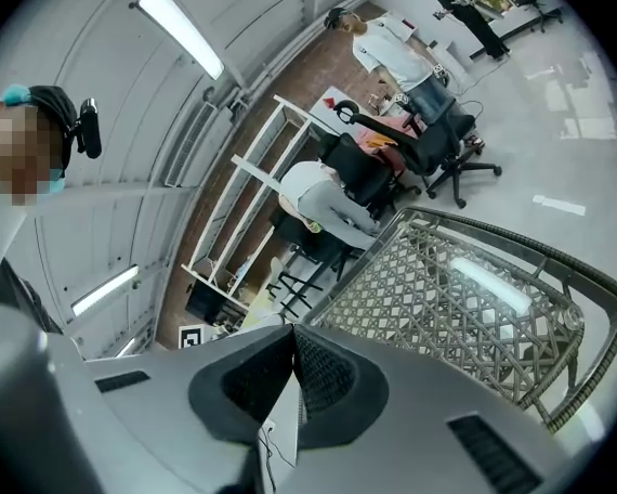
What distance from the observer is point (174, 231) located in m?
2.712

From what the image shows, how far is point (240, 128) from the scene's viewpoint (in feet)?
7.166

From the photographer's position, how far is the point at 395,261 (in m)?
0.439

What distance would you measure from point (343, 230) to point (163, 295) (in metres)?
4.408

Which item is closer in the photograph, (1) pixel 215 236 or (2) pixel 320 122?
(2) pixel 320 122

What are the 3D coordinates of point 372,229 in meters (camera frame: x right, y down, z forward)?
(0.605, -0.167, 1.493)

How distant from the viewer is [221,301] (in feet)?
9.348

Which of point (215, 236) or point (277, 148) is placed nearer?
point (277, 148)

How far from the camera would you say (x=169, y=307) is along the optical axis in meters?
3.292

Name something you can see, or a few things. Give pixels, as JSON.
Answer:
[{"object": "table", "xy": [458, 299]}]

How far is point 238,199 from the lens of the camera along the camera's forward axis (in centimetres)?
256.2

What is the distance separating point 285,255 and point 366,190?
66.46 inches

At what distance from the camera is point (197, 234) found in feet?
8.892

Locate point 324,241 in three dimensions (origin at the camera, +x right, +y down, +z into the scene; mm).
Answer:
(171, -65, 1775)

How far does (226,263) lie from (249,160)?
6.249ft

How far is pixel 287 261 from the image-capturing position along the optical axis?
280.2 cm

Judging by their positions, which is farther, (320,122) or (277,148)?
(277,148)

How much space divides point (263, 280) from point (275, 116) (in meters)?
2.574
